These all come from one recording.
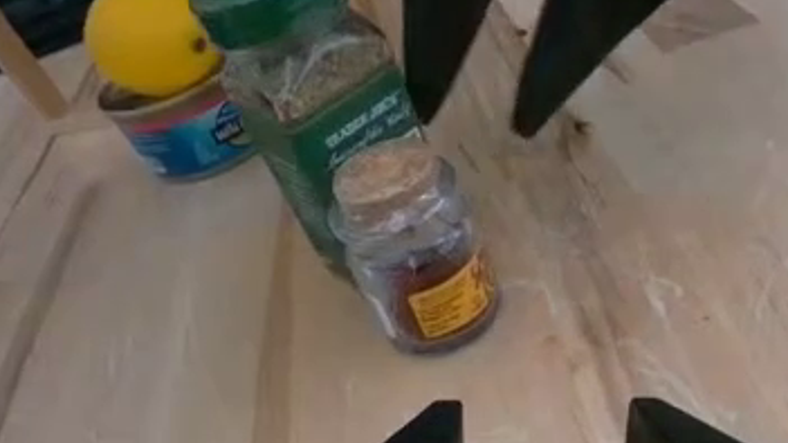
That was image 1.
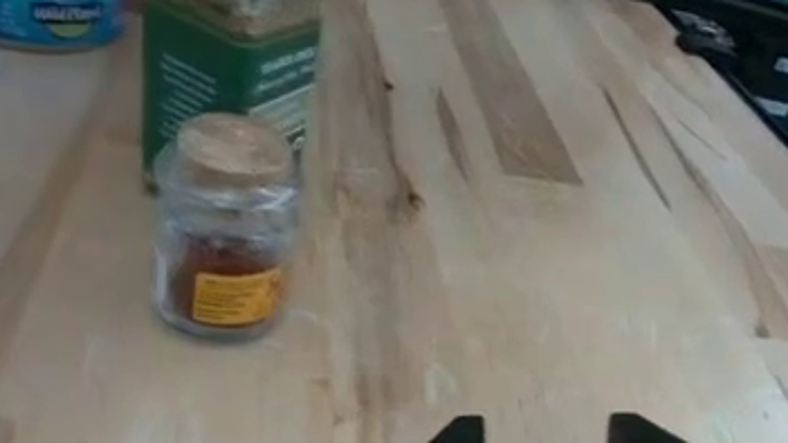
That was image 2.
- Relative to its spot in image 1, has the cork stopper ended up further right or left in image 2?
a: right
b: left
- b
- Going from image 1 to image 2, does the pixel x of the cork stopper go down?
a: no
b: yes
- b
